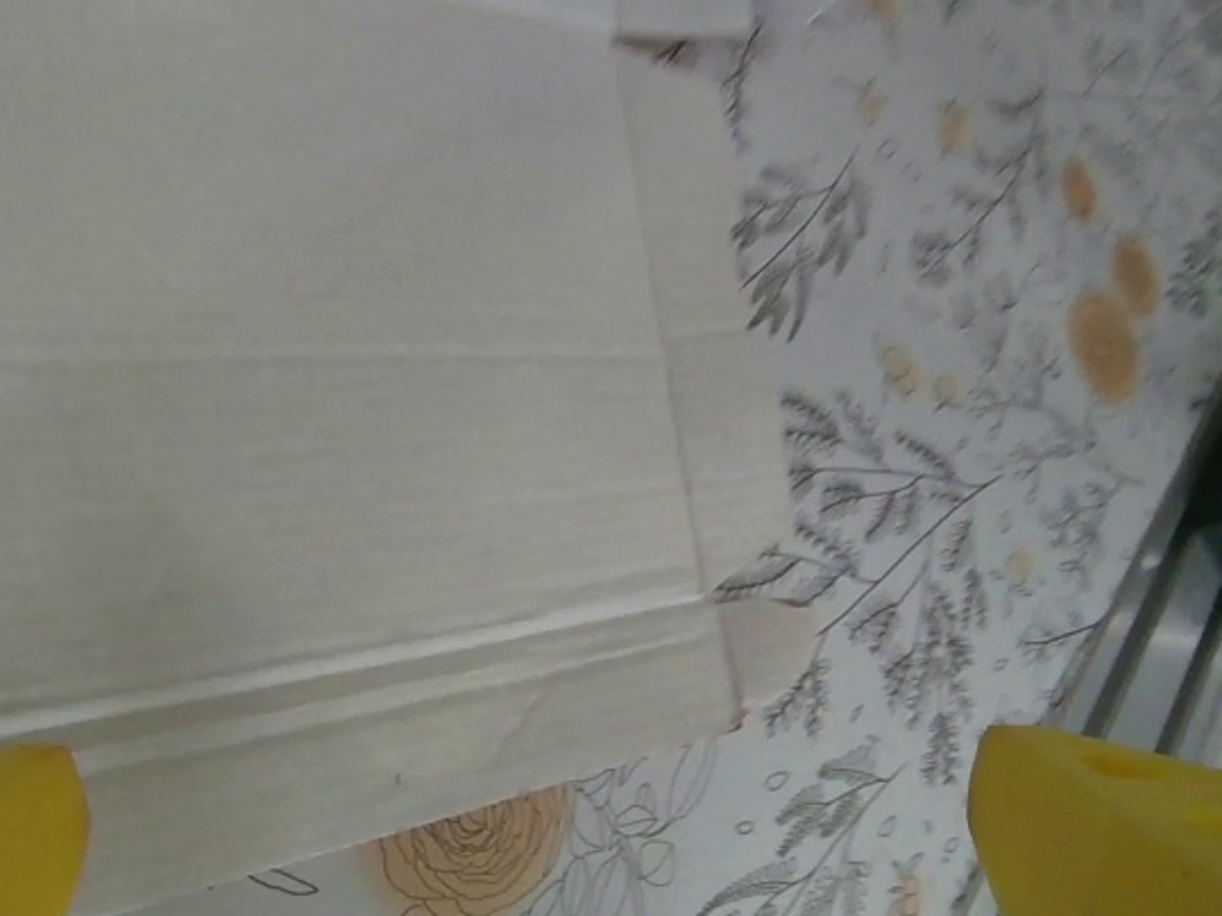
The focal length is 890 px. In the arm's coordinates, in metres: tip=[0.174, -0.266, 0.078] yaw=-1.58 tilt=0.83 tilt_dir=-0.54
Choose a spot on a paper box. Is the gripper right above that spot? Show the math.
Paper box: at (223, 295)
Where the gripper would land: (337, 741)
Gap right in the picture ≈ -0.024 m
Gap up in the picture ≈ 0.075 m
Picture right, in the arm's axes = (cos(yaw), sin(yaw)) = (cos(-1.58), sin(-1.58)) = (-0.009, -1.000)
Picture up, in the arm's axes = (-sin(yaw), cos(yaw)) = (1.000, -0.009)
Move = gap right · picture right + gap up · picture up = -0.024 · (-0.009, -1.000) + 0.075 · (1.000, -0.009) = (0.075, 0.023) m
New position = tip + move = (0.174, -0.266) + (0.075, 0.023) = (0.249, -0.243) m
Distance to move = √(0.075² + 0.023²) = 0.078 m
Lined up (within 0.02 m)? 0.078 ≥ 0.02, so no
